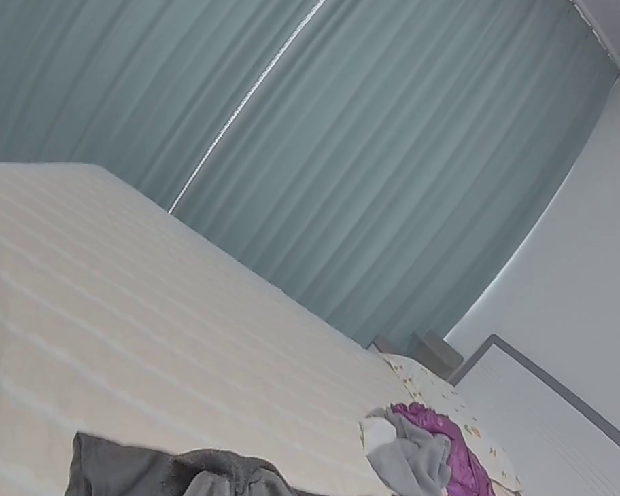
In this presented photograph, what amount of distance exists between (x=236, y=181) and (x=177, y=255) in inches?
30.95

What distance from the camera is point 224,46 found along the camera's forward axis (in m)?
1.512

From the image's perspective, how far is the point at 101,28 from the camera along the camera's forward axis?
4.516 ft

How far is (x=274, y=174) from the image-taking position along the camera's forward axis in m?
1.679

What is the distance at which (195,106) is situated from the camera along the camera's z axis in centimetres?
154.4

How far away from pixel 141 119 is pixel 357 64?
3.451ft

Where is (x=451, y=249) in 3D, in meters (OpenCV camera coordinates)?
(0.791, -0.002, 1.966)

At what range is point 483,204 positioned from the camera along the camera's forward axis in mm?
1935

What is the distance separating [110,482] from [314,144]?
1.625 meters

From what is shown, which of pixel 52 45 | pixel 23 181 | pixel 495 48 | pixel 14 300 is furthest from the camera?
pixel 495 48

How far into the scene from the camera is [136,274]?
63.6cm

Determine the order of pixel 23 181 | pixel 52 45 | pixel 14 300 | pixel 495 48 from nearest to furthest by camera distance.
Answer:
pixel 14 300 → pixel 23 181 → pixel 52 45 → pixel 495 48

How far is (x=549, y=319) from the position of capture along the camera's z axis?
62.42 inches

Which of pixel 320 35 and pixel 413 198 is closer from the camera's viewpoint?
pixel 320 35

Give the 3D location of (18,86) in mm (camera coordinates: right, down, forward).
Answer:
(-1411, -884, 1340)

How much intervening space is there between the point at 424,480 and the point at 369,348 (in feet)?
4.697

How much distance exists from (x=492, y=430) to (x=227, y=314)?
1379 millimetres

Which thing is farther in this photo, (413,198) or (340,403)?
(413,198)

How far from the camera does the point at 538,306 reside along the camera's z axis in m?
1.697

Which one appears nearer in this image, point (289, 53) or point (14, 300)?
point (14, 300)

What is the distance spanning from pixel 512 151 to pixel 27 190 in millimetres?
2198

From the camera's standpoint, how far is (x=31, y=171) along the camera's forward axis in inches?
28.18

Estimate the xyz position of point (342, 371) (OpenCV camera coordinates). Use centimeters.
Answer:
(10.6, 37.1, 104.1)
